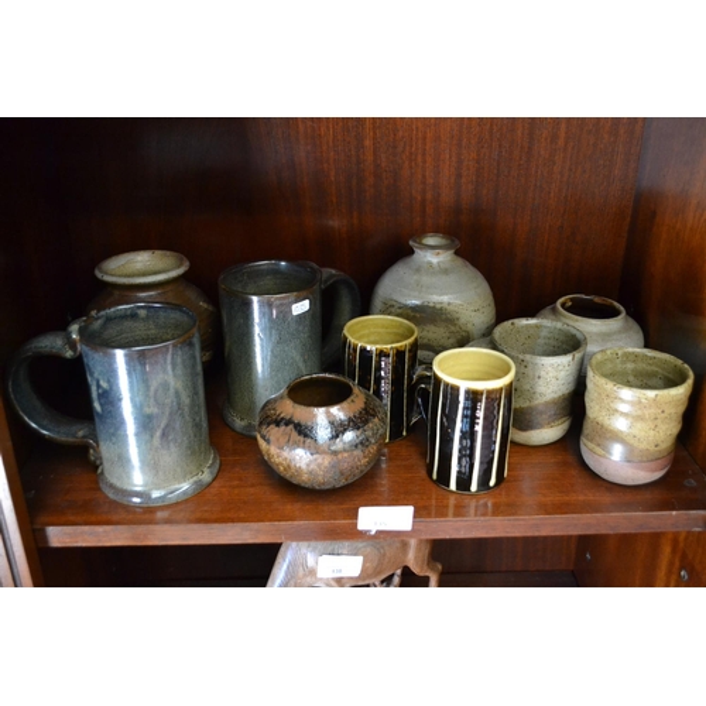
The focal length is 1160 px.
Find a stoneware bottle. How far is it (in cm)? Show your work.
Pixel: (437, 295)
Edges: (400, 260), (482, 336)
Size in the image = sqrt((482 - 400)**2 + (336 - 260)**2) = 112 px
Real size ~ 9.2 cm
Depth = focal length * real size / size in the image = 1160 * 9.2 / 112 = 95.3 cm
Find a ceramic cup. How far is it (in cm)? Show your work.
Pixel: (132, 400)
Edges: (78, 321), (191, 493)
Size in the image = sqrt((191 - 78)**2 + (493 - 321)**2) = 206 px
Real size ~ 14.8 cm
Depth = focal length * real size / size in the image = 1160 * 14.8 / 206 = 83.3 cm
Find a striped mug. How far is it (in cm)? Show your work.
Pixel: (468, 418)
Edges: (466, 492), (469, 348)
Size in the image = sqrt((469 - 466)**2 + (492 - 348)**2) = 144 px
Real size ~ 10.5 cm
Depth = focal length * real size / size in the image = 1160 * 10.5 / 144 = 84.6 cm
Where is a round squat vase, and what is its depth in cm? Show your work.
Pixel: (156, 288)
Edges: (102, 261), (219, 324)
Size in the image = sqrt((219 - 102)**2 + (324 - 261)**2) = 133 px
Real size ~ 10.7 cm
Depth = focal length * real size / size in the image = 1160 * 10.7 / 133 = 93.3 cm
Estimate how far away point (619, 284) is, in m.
1.053
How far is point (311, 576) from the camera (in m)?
0.930
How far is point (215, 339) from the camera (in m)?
0.973
